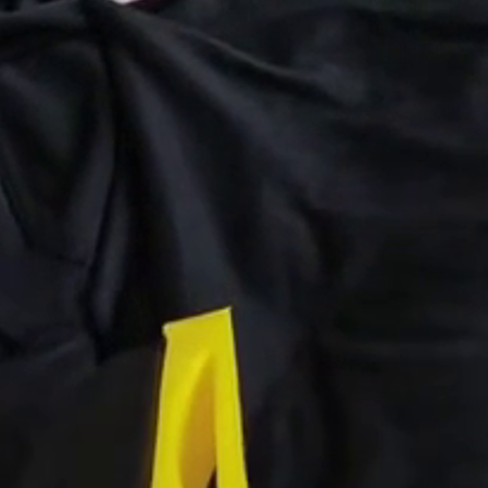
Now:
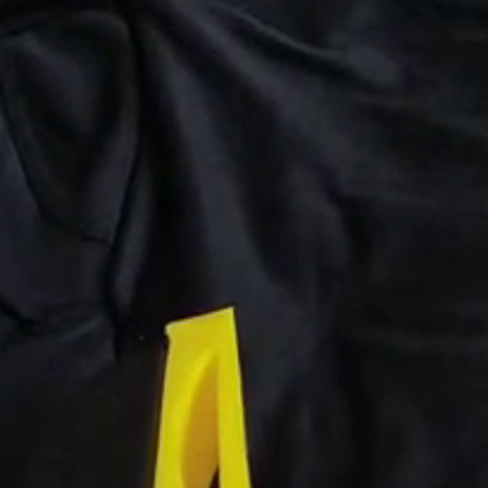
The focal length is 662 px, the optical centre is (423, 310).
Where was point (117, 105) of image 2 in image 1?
[94, 132]
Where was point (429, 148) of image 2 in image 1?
[394, 160]
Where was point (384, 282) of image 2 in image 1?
[353, 291]
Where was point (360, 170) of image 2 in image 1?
[328, 184]
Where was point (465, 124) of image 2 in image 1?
[429, 136]
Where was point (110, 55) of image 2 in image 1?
[86, 84]
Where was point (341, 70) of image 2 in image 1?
[308, 88]
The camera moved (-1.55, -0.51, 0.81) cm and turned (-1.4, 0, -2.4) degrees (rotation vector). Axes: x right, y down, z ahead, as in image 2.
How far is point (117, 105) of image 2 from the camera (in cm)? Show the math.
Match in image 1: (94, 132)
Lens distortion: too large to triangulate
Depth ≈ 33.7 cm
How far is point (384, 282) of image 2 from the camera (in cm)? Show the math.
Match in image 1: (353, 291)
Lens distortion: small
Without the rotation = (353, 291) rotated by (1.4, 0, 2.4) degrees = (354, 272)
Parallax in x = 354 - 384 = -30 px
Pixels from centre = 354 - 423 = -69 px
Depth = (focal length × move right - pixels from centre × move ahead) / parallax = (662 × (-1.55) - (-69) × 0.81) / (-30) = (-1026.1 - (-55.89)) / (-30) = -970.21 / (-30) = 32.3 cm
